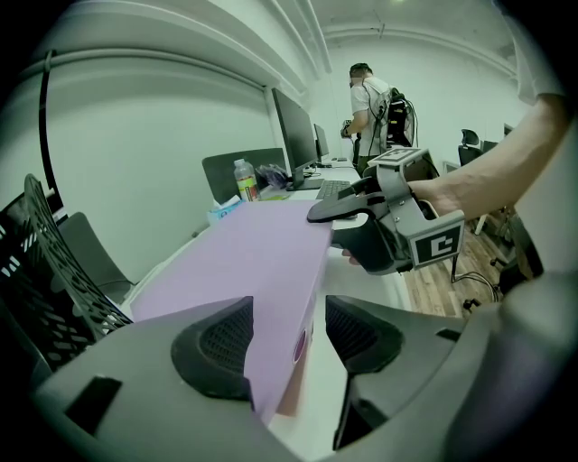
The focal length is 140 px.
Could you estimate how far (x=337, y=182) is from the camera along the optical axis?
0.641 metres

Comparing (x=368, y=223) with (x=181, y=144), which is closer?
(x=368, y=223)

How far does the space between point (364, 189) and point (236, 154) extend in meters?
0.616

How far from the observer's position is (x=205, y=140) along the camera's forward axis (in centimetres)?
66.1

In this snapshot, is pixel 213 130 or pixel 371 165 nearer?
pixel 371 165

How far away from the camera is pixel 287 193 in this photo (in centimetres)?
68.3

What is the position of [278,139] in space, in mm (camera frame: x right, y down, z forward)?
(-135, -1050, 1402)

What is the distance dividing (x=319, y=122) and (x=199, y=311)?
259.9 cm

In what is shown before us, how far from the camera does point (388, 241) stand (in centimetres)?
14.6

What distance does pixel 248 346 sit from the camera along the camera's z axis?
2.99 inches

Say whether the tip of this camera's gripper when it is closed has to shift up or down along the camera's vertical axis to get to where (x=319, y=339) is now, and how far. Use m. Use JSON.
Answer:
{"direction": "down", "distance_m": 0.080}

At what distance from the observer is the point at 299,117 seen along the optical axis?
21.89 inches

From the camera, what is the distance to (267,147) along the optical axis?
1300 mm

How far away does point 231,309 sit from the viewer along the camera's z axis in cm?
7.0

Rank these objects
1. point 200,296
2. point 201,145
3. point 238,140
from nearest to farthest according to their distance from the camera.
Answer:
point 200,296, point 201,145, point 238,140

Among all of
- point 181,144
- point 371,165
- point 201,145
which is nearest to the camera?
point 371,165

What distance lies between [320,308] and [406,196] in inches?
6.88

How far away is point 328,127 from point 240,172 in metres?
2.147

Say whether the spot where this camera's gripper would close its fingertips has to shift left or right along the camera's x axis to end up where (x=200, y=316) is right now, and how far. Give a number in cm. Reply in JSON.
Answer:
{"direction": "left", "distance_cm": 5.4}

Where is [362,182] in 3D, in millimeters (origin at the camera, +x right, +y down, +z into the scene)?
(95, -62, 162)

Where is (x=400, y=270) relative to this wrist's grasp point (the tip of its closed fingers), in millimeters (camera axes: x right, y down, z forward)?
(124, -5, 24)

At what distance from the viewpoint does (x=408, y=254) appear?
4.42 inches

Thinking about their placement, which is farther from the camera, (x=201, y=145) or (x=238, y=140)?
(x=238, y=140)

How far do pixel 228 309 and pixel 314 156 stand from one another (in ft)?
3.015

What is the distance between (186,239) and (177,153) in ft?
1.488

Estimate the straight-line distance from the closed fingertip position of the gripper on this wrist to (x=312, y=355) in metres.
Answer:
0.093

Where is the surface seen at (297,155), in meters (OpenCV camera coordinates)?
(0.029, -0.304, 0.514)
